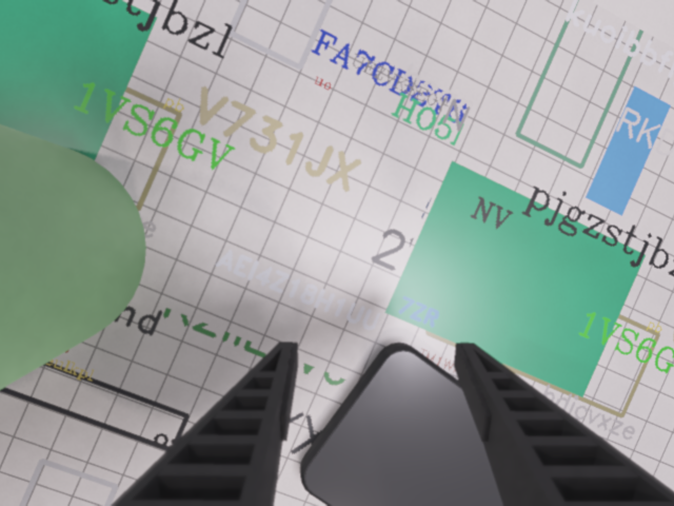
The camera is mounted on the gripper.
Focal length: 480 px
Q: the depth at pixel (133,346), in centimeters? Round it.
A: 18
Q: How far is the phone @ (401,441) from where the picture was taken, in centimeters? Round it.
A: 19
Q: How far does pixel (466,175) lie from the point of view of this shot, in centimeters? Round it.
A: 19
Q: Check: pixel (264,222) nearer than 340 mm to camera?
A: yes
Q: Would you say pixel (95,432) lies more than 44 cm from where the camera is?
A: no
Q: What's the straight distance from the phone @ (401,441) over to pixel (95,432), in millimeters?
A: 116
